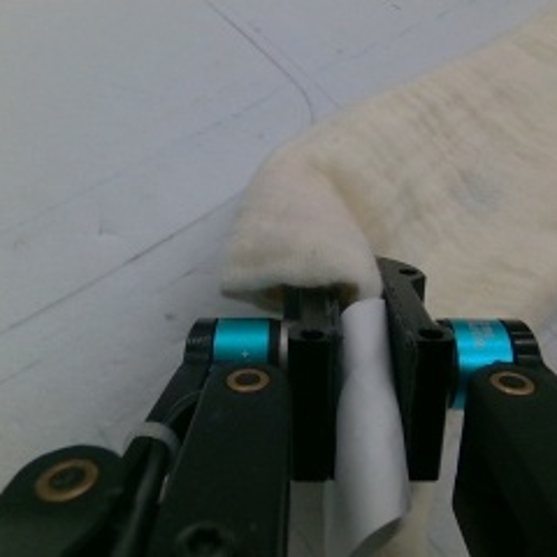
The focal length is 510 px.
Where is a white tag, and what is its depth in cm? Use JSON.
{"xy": [370, 418], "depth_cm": 8.1}
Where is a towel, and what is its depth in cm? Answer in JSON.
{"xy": [507, 189], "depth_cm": 14.8}
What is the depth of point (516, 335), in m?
0.083
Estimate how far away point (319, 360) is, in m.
0.080
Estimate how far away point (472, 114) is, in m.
0.161
